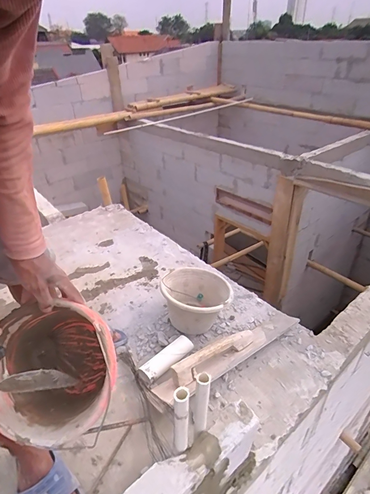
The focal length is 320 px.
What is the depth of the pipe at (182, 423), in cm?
59.3
